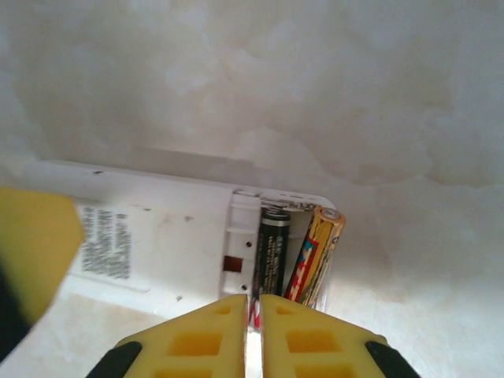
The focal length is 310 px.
To point right at the black battery seen at [276, 220], I need to shift 1 cm to the right and 2 cm up.
To line up with the gold battery seen at [327, 222], the gripper must shift right.
The approach-axis offset between the TCP and the black battery seen at [276, 220] is 2 cm.
